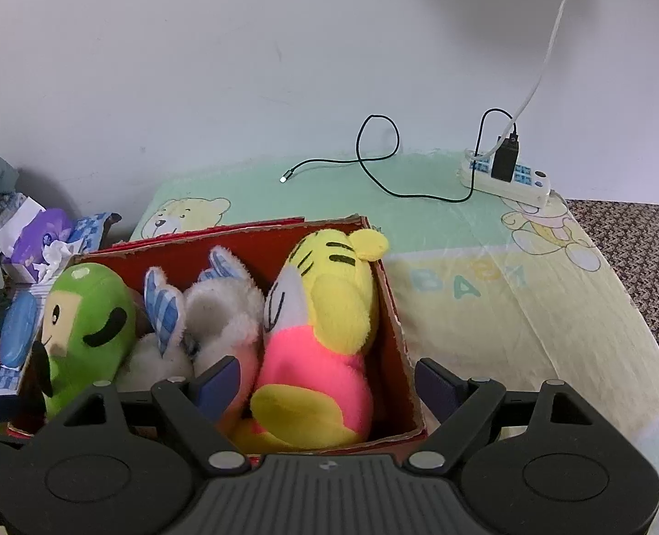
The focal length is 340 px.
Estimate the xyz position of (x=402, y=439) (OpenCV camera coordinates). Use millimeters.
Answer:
(38, 89, 158)

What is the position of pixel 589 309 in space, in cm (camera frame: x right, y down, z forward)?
(34.7, 5.3, 35.7)

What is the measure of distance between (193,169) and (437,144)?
503mm

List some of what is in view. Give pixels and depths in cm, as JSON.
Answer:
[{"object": "bear-print sheet", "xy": [490, 311], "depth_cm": 37.2}]

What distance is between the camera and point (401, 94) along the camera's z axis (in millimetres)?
570

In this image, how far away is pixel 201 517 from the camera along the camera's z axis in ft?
0.13

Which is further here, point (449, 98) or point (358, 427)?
point (449, 98)

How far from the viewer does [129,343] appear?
0.21m

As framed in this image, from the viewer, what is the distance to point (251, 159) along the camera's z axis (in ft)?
2.12

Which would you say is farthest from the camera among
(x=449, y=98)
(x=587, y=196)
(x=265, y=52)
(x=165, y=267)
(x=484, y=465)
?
(x=587, y=196)

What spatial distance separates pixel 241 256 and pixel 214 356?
0.11 meters

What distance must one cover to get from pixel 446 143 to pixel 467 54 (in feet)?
0.65

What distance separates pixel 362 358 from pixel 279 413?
7.1 centimetres

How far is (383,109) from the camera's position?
592 millimetres

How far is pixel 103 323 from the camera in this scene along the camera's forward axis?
7.46 inches

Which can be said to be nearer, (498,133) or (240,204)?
(240,204)

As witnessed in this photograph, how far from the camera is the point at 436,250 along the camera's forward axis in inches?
17.71

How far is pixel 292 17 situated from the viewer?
1.504 feet
